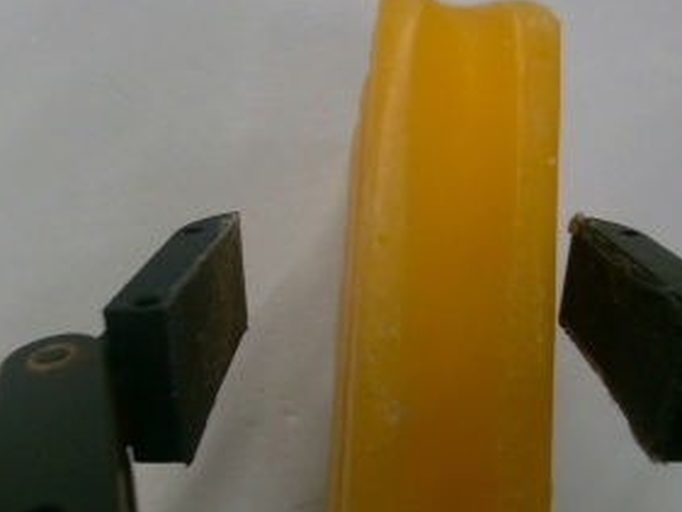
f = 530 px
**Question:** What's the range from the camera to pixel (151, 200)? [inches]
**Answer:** 5.7 in

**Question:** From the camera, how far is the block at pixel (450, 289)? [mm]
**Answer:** 75 mm

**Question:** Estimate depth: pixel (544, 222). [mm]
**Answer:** 78 mm

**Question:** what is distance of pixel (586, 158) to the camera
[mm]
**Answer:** 150 mm

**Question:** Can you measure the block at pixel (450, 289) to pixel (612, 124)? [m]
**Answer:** 0.109 m

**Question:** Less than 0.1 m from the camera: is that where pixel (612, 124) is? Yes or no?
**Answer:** no

